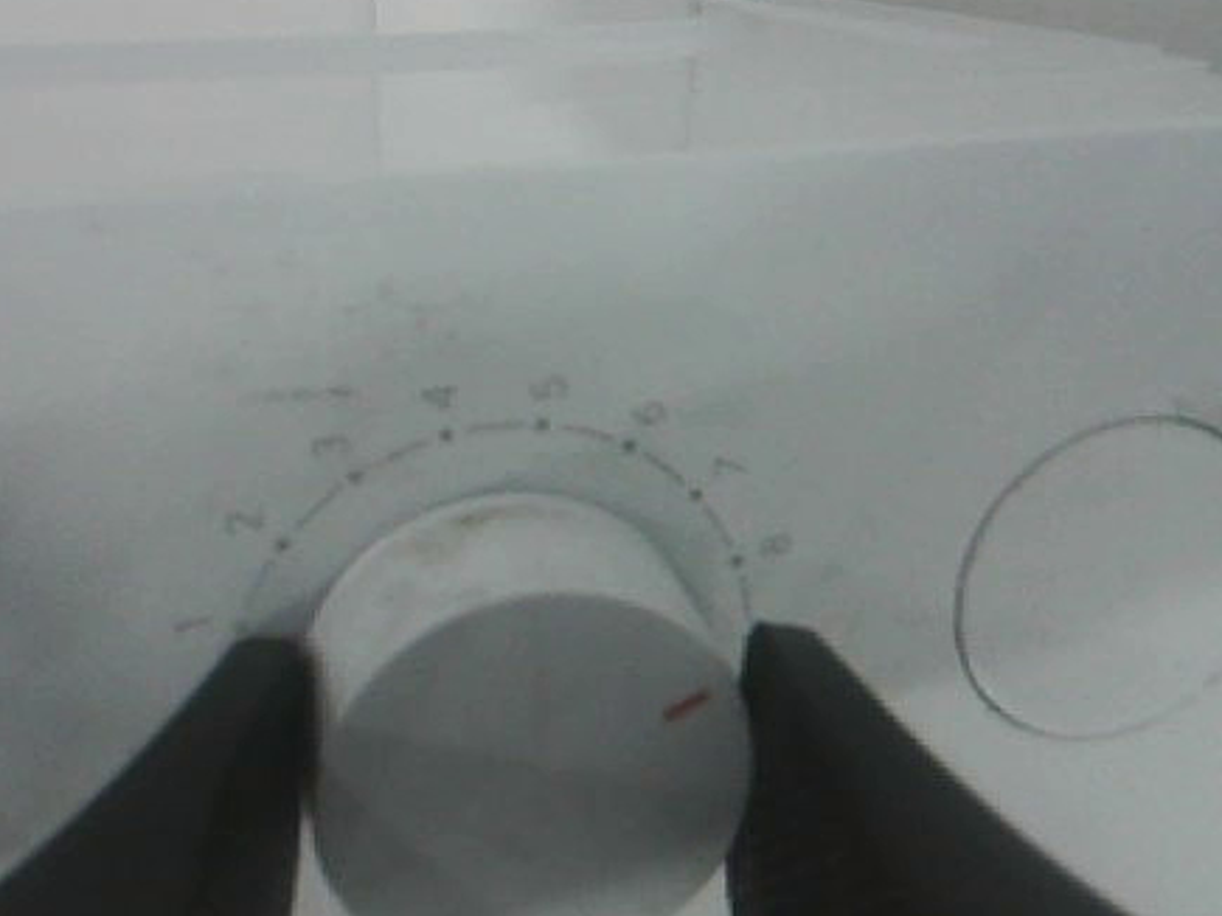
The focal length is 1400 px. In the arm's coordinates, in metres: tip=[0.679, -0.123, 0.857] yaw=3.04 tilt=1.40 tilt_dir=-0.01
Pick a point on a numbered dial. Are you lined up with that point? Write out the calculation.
Numbered dial: pixel (509, 838)
Where the gripper would land if lowered straight down: (507, 740)
Offset right in the image ≈ 0.010 m
Offset up in the image ≈ -0.001 m
Image right, in the arm's axes = (cos(yaw), sin(yaw)) = (cos(3.04), sin(3.04)) = (-0.995, 0.101)
Image up, in the arm's axes = (-sin(yaw), cos(yaw)) = (-0.101, -0.995)
Move = offset right × image right + offset up × image up = 0.010 × (-0.995, 0.101) + (-0.001) × (-0.101, -0.995) = (-0.010, 0.002) m
Goal = tip + move = (0.679, -0.123) + (-0.010, 0.002) = (0.669, -0.121) m
Length of the move = √((-0.010)² + 0.002²) = 0.010 m
Lined up (within 0.02 m)? 0.010 < 0.02, so yes
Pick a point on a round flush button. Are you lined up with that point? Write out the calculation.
Round flush button: pixel (1111, 571)
Where the gripper would land if lowered straight down: (507, 740)
Offset right in the image ≈ -0.011 m (measured in the arm's xy plane; from this camera angle, the point appears right of the landing spot)
Offset up in the image ≈ 0.003 m
Image right, in the arm's axes = (cos(yaw), sin(yaw)) = (cos(3.04), sin(3.04)) = (-0.995, 0.101)
Image up, in the arm's axes = (-sin(yaw), cos(yaw)) = (-0.101, -0.995)
Move = offset right × image right + offset up × image up = -0.011 × (-0.995, 0.101) + 0.003 × (-0.101, -0.995) = (0.011, -0.004) m
Goal = tip + move = (0.679, -0.123) + (0.011, -0.004) = (0.690, -0.127) m
Length of the move = √(0.011² + (-0.004)²) = 0.012 m
Lined up (within 0.02 m)? 0.012 < 0.02, so yes
